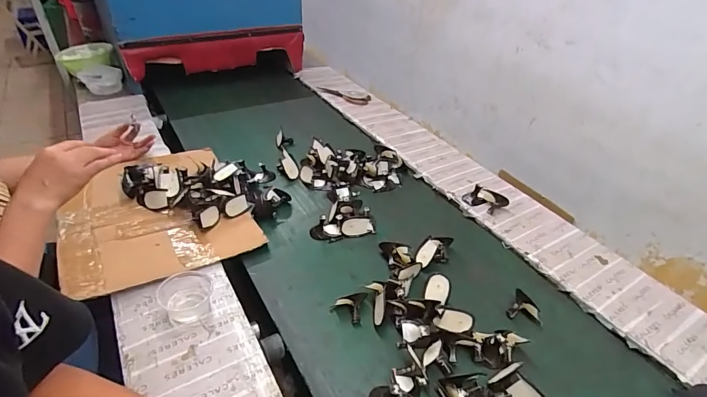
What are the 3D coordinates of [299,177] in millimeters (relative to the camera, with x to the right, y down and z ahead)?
(-147, -58, 1064)

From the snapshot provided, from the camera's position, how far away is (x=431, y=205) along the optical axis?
39.79 inches

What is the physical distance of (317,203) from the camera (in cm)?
100.9

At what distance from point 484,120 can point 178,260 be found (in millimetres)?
1699

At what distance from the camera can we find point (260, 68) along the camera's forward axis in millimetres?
1568

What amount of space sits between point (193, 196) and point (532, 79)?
1530 mm

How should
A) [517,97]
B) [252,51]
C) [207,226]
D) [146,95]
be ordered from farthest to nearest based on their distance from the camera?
[517,97]
[252,51]
[146,95]
[207,226]

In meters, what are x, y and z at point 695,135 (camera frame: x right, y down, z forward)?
(1.163, -0.216, 1.326)

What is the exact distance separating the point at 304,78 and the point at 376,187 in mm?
734

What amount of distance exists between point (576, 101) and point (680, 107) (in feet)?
1.18

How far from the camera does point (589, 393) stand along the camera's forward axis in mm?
635

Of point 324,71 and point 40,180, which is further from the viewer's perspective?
point 324,71

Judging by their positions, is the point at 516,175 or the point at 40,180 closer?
the point at 40,180

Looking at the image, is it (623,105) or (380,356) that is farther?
(623,105)

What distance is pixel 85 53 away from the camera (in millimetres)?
1487

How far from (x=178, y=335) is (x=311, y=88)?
112.0cm

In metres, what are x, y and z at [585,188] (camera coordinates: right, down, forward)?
(1.011, -0.043, 1.698)

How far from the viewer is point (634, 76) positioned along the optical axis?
1.45m

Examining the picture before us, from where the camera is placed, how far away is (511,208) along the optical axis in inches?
38.63

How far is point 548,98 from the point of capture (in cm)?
172.6

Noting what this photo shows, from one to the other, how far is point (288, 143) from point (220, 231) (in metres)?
0.41

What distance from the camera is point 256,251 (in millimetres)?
834

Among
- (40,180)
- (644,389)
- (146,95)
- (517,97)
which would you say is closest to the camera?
(40,180)
